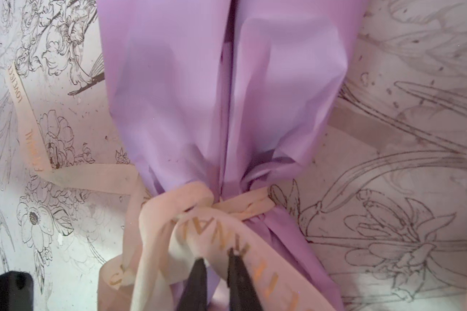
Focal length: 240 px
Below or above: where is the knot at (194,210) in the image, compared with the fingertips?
Above.
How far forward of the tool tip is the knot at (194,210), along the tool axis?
About 0.010 meters.
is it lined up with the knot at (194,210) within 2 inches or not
Yes.
